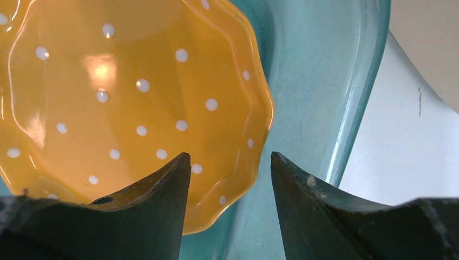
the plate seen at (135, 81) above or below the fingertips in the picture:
above
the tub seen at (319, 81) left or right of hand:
right
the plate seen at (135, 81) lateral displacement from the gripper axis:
left: 6.3 cm
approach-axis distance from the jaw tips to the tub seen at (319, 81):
6.7 cm
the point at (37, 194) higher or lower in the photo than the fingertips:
lower
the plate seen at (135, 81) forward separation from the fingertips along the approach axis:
4.0 cm
